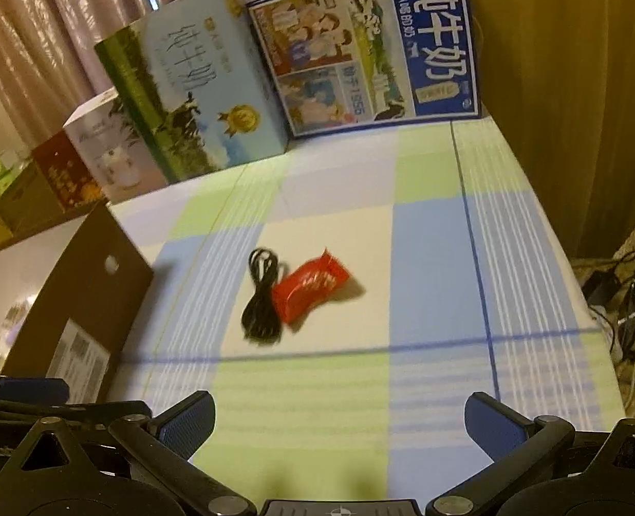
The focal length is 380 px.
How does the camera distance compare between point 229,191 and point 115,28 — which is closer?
point 229,191

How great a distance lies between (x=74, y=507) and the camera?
0.044 meters

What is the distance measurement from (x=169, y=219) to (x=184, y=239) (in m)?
0.071

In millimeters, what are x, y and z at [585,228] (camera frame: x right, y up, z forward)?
(605, 83, 716)

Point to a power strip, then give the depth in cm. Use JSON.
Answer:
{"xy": [633, 307], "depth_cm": 46.0}

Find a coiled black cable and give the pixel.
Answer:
[261, 297]

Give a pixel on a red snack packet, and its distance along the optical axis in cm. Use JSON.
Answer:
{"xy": [309, 284], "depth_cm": 31.6}

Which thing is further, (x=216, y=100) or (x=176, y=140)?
(x=176, y=140)

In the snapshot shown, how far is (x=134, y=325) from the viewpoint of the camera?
0.385 metres

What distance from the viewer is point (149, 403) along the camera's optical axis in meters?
0.307

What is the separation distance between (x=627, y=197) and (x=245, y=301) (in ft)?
2.706

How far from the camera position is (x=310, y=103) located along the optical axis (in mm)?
525

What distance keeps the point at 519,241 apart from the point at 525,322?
0.090 m

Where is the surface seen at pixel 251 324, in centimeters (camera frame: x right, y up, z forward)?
(-5.6, -5.6, 31.8)

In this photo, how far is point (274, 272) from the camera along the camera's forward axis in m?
0.355

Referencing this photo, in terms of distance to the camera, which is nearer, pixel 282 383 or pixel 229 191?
pixel 282 383

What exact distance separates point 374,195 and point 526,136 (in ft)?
1.287

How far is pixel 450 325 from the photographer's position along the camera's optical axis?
10.97 inches

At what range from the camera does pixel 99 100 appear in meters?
0.508

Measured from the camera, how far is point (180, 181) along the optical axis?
1.941 ft

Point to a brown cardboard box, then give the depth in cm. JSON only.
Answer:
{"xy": [78, 297], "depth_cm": 31.2}
